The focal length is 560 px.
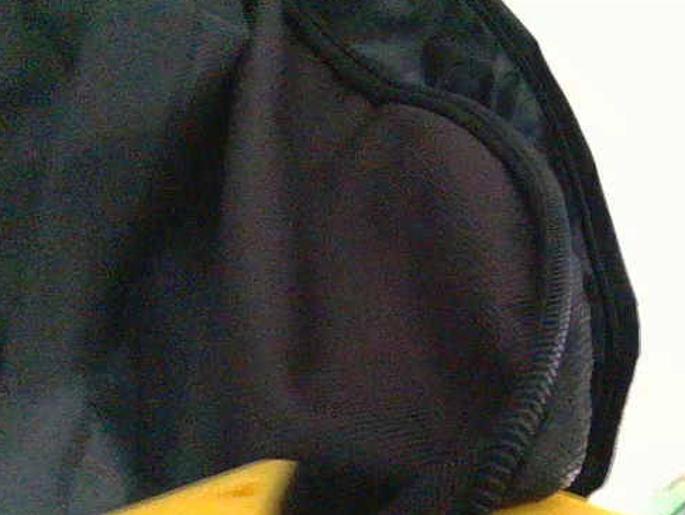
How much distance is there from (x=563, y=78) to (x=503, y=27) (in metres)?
0.157

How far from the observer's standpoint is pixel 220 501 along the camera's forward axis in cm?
7.6

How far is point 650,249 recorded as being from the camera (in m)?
0.374

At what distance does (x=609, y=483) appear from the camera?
351 millimetres

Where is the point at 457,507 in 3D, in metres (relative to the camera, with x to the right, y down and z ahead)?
(0.014, 0.030, 0.064)

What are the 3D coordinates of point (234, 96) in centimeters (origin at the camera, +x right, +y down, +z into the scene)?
(-3.1, -4.6, 16.4)

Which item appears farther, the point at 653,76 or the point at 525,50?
the point at 653,76

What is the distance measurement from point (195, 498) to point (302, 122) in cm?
12.2

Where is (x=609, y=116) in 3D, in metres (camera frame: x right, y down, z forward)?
(0.178, -0.094, 0.366)

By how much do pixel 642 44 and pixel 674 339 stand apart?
0.681ft

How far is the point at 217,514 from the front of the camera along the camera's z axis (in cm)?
7.2

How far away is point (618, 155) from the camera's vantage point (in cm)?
36.7

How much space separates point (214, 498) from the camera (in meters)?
0.077

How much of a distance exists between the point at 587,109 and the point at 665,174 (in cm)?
8.3

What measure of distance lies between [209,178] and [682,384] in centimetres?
37.3

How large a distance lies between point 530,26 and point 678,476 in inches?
12.80

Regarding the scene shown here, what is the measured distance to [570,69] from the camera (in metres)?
0.355

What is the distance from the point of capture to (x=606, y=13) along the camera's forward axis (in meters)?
0.369

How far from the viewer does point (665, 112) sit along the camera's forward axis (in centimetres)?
38.6
